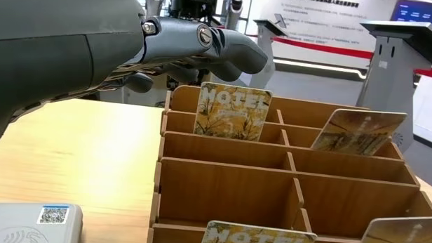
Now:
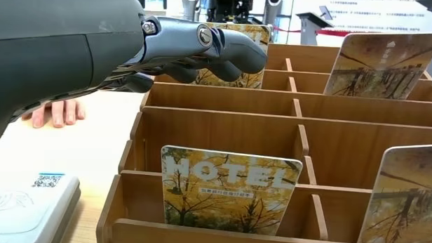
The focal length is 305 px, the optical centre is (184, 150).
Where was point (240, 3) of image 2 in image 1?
[204, 6]
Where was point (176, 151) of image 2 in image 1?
[221, 225]
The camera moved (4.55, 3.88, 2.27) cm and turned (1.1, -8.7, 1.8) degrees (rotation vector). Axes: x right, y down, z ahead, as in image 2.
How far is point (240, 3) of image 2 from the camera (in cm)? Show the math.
Match in image 1: (204, 6)
Lens distortion: small
With the camera's turn undone = (204, 6) rotated by (-1.1, 8.7, -1.8) degrees = (246, 9)
Parallax in x = 246 - 240 = 6 px, too small to triangulate
Estimated depth ≈ 228.1 cm
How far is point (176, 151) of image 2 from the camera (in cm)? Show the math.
Match in image 1: (221, 225)
Lens distortion: small
With the camera's turn undone = (221, 225) rotated by (-1.1, 8.7, -1.8) degrees = (272, 232)
Parallax in x = 272 - 176 = 96 px
Pixels from centre = 272 - 184 = 88 px
Depth = (focal length * move right - pixels from centre * move ahead) / parallax = (305 * 4.55 - 88 * 2.27) / 96 = (1387.75 - 199.76) / 96 = 1187.99 / 96 = 12.4 cm
